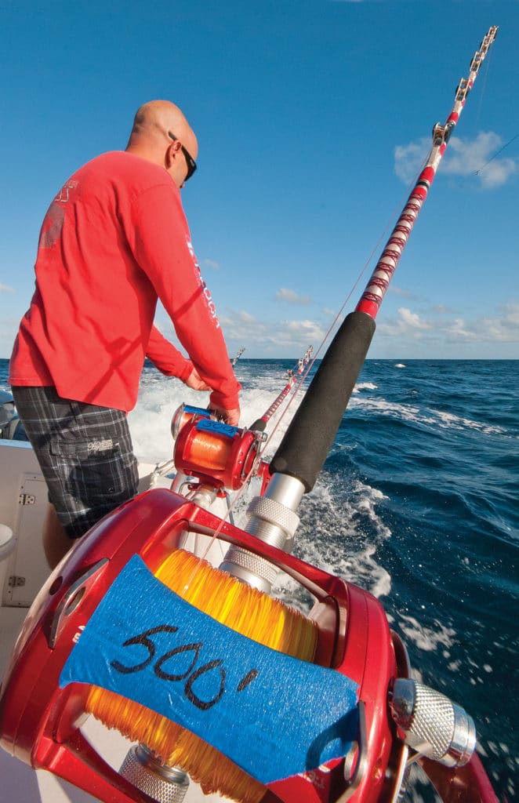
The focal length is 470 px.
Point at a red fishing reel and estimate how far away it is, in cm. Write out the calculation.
Position in the image: (215, 448)
Opposite edges: (171, 425), (263, 473)
Size in the image = sqrt((263 - 171)**2 + (473 - 425)**2) = 104 px
Real size ~ 17.9 cm
Distance from the camera = focal length * real size / size in the image = 470 * 17.9 / 104 = 80.9 cm
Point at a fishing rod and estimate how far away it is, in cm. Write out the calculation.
Position in the image: (361, 321)
Opposite edges: (296, 495), (495, 26)
Size in the image = sqrt((495 - 296)**2 + (495 - 26)**2) = 509 px
Real size ~ 104.2 cm
Distance from the camera = focal length * real size / size in the image = 470 * 104.2 / 509 = 96.2 cm
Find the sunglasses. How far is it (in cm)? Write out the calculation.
Position in the image: (187, 156)
Opposite edges: (169, 131), (193, 172)
Size in the image = sqrt((193 - 169)**2 + (172 - 131)**2) = 48 px
Real size ~ 9.4 cm
Distance from the camera = focal length * real size / size in the image = 470 * 9.4 / 48 = 92.0 cm
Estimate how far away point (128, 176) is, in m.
0.727
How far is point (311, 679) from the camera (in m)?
0.495
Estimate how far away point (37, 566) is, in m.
1.366
